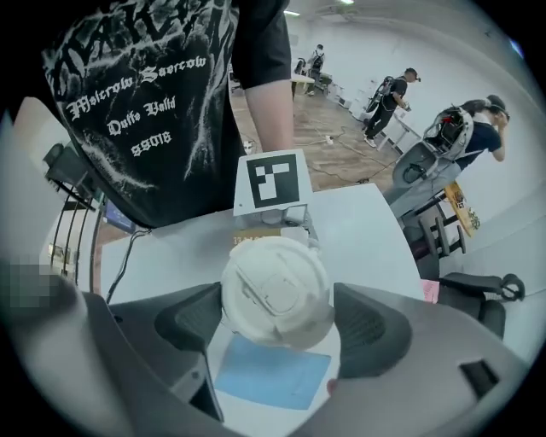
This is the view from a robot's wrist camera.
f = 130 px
Does the camera see the surface at (x=177, y=265) from a shorter distance than the lid at pixel (x=274, y=290)?
1. Yes
2. No
Answer: 2
Depth to the surface at (x=205, y=271), please.
1. 25.8 cm
2. 121.3 cm
3. 11.9 cm
4. 56.0 cm
Answer: 1
For my depth test, please say which of the surface at (x=324, y=277) and the surface at (x=229, y=247) is the farther object.
1. the surface at (x=324, y=277)
2. the surface at (x=229, y=247)
Answer: 2
